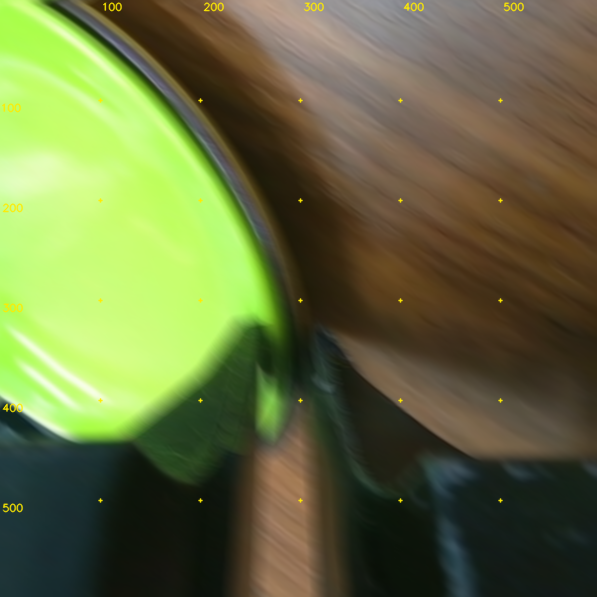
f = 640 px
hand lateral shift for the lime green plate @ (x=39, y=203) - Left by 7 centimetres.
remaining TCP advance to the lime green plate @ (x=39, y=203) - 4 centimetres.
